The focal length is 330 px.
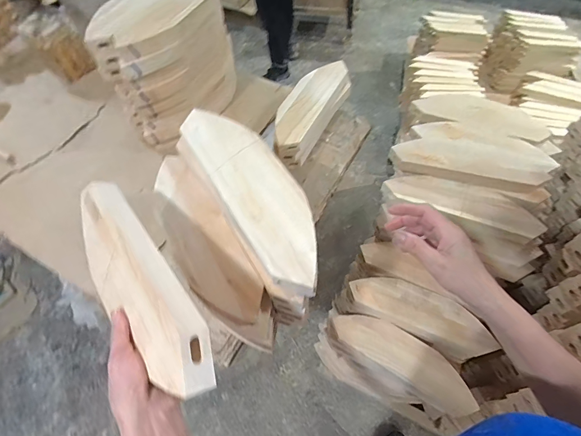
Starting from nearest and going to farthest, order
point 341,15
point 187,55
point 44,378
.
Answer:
1. point 187,55
2. point 44,378
3. point 341,15

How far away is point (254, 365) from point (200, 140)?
94.9 cm

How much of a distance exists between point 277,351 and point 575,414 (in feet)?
3.178

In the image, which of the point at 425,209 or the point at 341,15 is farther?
the point at 341,15

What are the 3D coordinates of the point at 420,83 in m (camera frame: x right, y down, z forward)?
(0.559, -0.576, 1.434)

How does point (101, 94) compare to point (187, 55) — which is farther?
point (101, 94)

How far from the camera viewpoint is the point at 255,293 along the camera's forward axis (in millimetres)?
460

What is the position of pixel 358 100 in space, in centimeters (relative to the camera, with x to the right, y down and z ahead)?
(36.2, -62.5, 177.1)

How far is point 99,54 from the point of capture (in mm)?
653

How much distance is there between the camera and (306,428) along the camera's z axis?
1097 millimetres

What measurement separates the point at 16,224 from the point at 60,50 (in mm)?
515

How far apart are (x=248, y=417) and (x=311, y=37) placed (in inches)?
82.15

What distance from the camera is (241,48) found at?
7.153 feet

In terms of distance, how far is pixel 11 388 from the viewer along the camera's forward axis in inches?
46.38

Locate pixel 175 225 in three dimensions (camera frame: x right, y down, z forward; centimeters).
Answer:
(-17.9, 1.1, 51.7)

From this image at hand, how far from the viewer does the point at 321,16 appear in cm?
203.6

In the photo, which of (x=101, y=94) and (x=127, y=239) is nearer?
(x=127, y=239)

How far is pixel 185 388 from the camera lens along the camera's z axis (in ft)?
0.920

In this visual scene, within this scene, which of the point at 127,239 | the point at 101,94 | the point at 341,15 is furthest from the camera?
the point at 341,15

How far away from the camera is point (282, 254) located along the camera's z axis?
39.0 centimetres

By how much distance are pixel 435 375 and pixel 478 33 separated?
5.193ft

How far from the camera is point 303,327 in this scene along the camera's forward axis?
1.255m

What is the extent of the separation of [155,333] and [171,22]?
60.3cm
